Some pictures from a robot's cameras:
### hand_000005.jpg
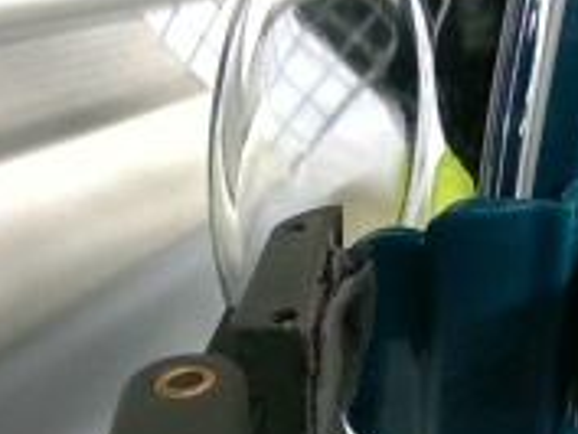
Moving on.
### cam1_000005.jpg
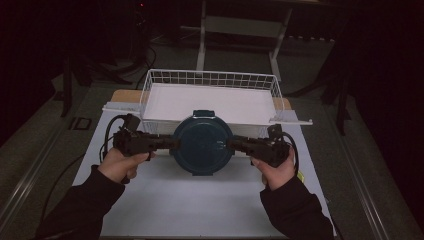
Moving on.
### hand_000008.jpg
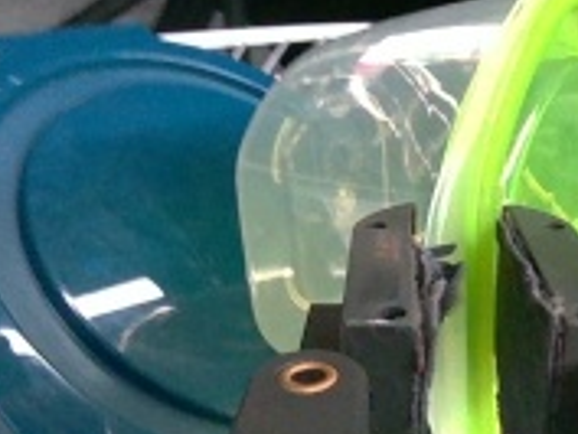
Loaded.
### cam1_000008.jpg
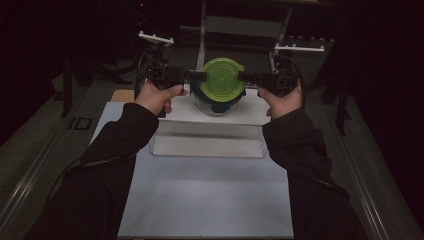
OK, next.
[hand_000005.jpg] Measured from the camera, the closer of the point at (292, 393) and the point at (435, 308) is the point at (292, 393).
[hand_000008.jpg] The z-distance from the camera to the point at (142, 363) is one hundred forty-six millimetres.
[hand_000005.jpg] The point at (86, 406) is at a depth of three hundred twenty millimetres.
